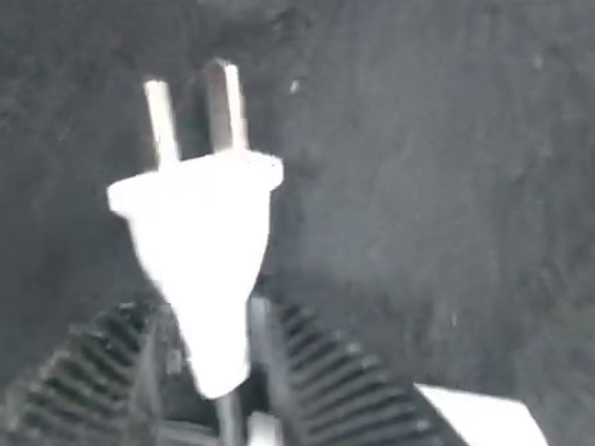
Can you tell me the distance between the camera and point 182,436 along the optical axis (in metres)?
0.139

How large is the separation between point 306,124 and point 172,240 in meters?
0.030

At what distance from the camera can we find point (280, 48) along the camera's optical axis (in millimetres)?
105

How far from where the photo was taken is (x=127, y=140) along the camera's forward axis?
0.110 meters

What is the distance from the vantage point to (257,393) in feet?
0.437

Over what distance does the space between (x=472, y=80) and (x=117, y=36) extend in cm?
5.8

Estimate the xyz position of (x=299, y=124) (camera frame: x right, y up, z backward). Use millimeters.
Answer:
(0, 17, -111)

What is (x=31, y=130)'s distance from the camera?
10.8 centimetres

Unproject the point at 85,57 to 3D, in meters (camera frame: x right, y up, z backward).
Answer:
(-0.034, 0.027, -0.103)

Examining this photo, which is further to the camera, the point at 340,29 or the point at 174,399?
the point at 174,399

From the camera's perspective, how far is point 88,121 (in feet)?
0.354

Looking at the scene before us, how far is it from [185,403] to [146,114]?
0.202 ft

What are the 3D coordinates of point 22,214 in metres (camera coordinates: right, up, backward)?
(-0.049, 0.002, -0.114)

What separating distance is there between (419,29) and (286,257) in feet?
0.150

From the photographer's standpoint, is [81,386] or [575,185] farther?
[575,185]

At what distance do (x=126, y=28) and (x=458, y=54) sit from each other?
0.175 ft

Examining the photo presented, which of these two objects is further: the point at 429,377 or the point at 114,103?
the point at 429,377

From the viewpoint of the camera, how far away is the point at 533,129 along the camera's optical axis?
114 mm

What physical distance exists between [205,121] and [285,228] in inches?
0.97

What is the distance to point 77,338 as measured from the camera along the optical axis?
10.4cm

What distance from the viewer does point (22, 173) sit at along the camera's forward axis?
0.111m
